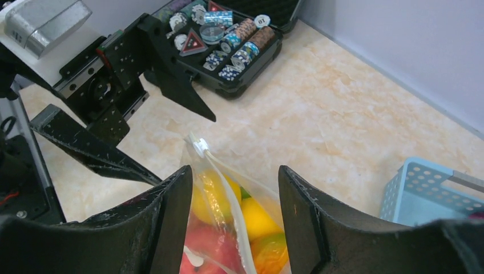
The distance from the fingertips to the lemon located at (261, 225) is 187 mm.
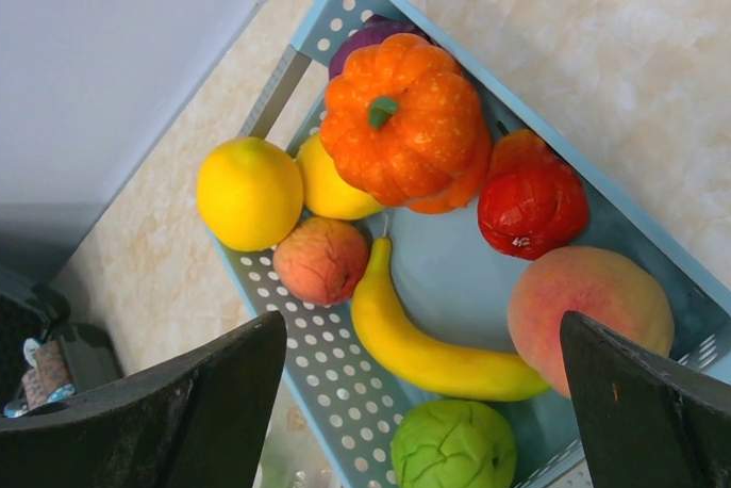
The distance from the fingertips to the orange pumpkin located at (405, 137) is 95 mm.
